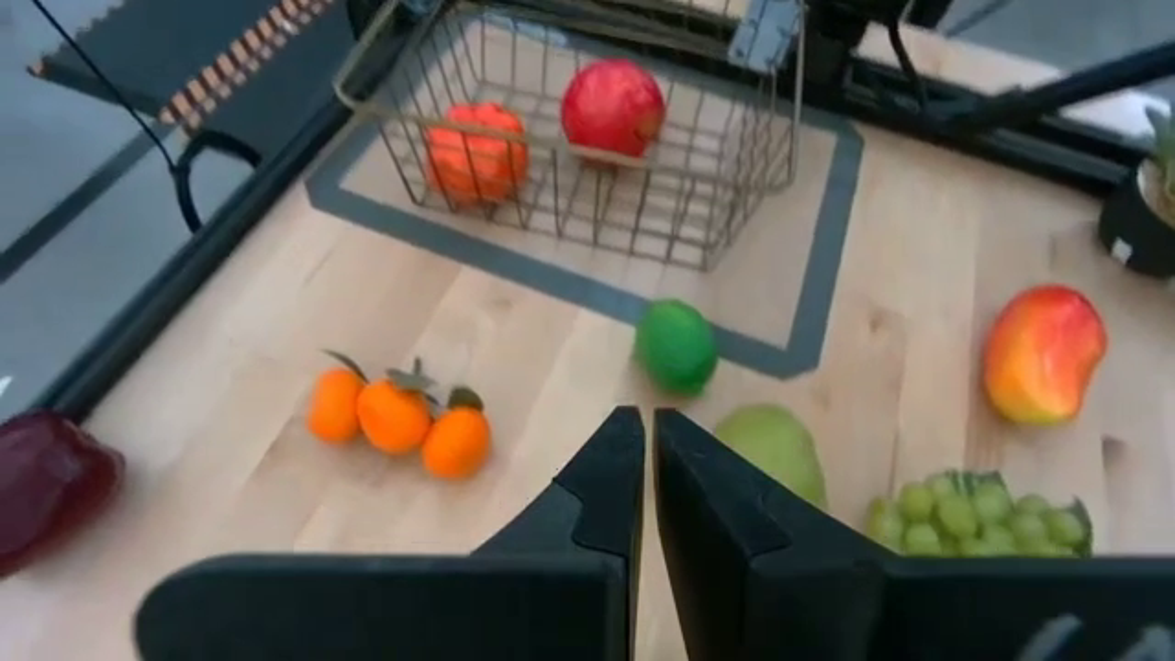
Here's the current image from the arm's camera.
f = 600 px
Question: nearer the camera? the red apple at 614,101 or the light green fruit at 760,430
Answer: The light green fruit.

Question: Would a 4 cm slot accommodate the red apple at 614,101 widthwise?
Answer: No.

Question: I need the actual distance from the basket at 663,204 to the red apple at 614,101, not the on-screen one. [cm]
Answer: 8.9 cm.

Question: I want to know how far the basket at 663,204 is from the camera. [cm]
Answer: 48.6 cm.

